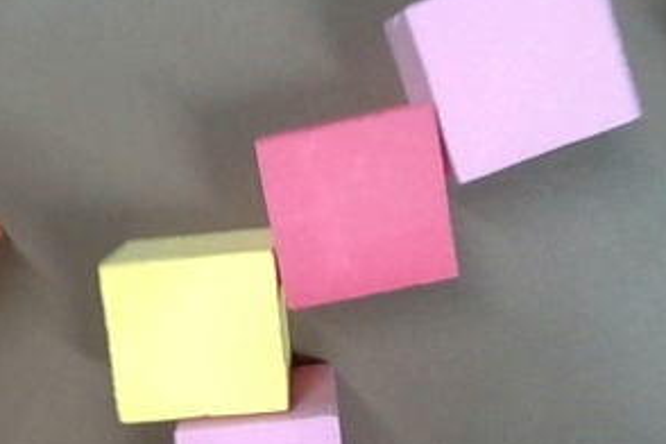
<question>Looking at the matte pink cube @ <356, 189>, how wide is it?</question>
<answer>6.0 cm.</answer>
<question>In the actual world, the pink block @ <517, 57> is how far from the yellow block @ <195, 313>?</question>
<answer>13.5 cm.</answer>
